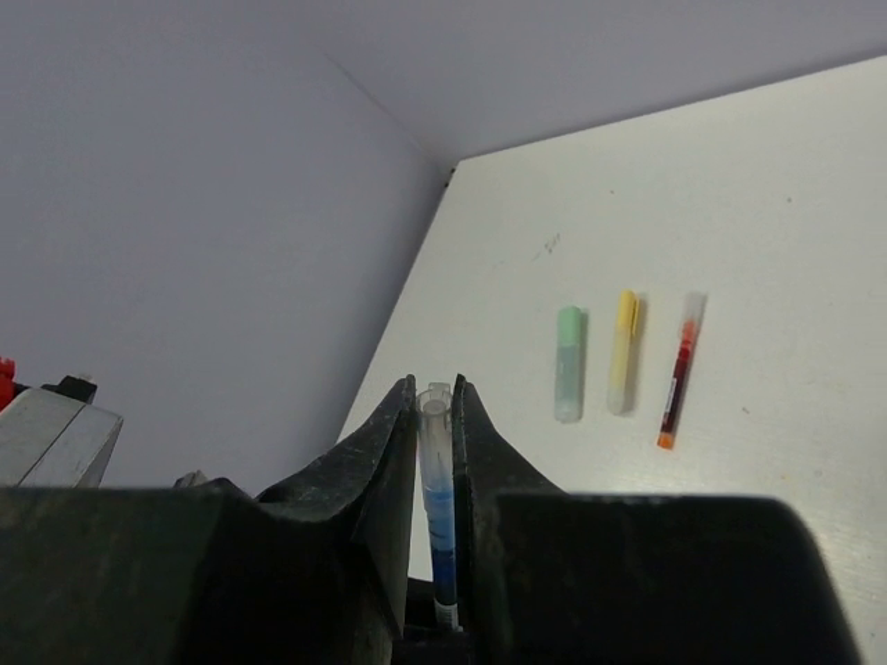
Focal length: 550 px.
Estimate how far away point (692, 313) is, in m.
0.48
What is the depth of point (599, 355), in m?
0.52
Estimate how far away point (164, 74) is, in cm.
62.0
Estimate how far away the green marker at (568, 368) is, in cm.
56.4
